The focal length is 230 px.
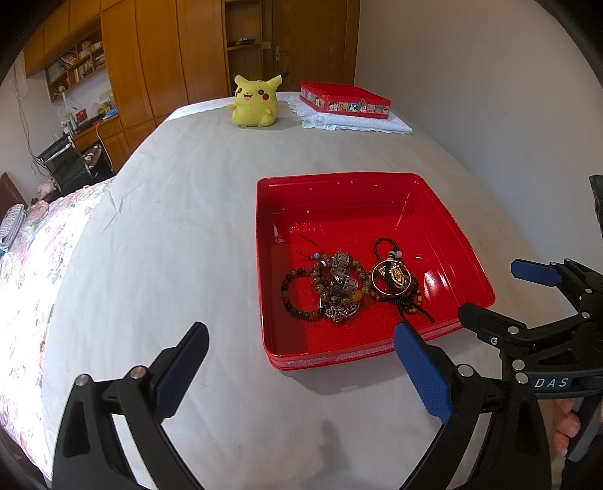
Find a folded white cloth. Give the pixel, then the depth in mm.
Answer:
[358, 123], 576 mm

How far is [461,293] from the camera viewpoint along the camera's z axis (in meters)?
0.25

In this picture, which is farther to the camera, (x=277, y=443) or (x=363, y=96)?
(x=363, y=96)

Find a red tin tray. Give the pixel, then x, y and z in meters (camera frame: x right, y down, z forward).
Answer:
(445, 225), at (0.200, -0.043, 0.277)

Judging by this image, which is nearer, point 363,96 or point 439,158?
point 439,158

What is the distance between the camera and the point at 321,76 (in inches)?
79.40

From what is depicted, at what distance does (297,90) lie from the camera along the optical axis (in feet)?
6.94

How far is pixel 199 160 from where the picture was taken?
0.46m

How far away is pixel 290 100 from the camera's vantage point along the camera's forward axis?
2.353ft

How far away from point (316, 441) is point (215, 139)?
657 mm

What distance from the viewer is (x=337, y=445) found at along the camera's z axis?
165mm

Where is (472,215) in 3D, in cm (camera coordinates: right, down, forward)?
(34.9, -8.4, 37.5)

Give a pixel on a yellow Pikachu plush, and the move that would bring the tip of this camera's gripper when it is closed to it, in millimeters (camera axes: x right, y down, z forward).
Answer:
(254, 101), offset (-123, -438, 365)

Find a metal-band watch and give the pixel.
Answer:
(341, 271)

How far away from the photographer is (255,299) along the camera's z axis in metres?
0.26

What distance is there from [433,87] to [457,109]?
27.3 cm

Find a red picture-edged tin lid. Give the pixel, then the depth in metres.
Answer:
(345, 100), 0.566 metres

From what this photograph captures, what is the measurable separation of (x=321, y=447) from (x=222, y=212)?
13.59 inches

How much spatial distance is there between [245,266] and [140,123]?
2.27 m

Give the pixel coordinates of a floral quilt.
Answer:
[34, 286]

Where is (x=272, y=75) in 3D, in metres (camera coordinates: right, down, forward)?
(-0.317, -1.940, 1.918)

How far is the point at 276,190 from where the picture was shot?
0.31m

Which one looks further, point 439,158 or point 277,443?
point 439,158
